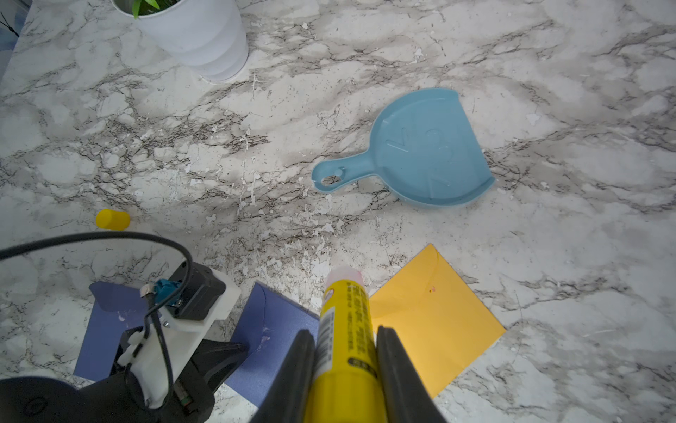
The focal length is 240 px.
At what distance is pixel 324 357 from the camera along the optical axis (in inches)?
2.99

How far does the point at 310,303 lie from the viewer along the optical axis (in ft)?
0.92

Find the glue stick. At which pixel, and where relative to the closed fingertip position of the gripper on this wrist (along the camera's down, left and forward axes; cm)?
[345,304], offset (-1.5, -0.2, 0.2)

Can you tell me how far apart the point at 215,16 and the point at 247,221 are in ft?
0.77

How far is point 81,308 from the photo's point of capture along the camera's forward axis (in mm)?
322

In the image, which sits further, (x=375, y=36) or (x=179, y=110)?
(x=179, y=110)

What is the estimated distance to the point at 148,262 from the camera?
12.66 inches

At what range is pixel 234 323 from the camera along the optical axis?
28.7 centimetres

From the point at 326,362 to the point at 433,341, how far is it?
8.79 inches

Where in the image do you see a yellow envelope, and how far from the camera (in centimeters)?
(432, 321), 25.6 centimeters

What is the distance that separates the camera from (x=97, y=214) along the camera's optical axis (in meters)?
0.32

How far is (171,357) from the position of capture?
0.17 metres

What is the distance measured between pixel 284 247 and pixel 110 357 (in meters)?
0.26

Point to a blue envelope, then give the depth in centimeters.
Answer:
(273,326), 27.9 centimeters

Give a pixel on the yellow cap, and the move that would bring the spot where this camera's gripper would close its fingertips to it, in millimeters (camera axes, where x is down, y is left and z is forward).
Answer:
[113, 219], offset (-39, 307, 225)

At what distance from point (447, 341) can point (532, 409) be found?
0.09 metres

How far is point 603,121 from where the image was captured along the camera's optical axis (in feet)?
0.91

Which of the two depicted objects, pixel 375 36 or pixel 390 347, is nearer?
pixel 390 347

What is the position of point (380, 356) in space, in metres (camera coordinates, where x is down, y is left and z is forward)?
(0.042, -0.013, 0.072)

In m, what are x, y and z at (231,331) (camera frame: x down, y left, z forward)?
(0.137, 0.131, 0.285)

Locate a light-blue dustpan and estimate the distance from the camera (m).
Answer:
[421,150], 0.297 m

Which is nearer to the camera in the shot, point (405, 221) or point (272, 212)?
point (405, 221)
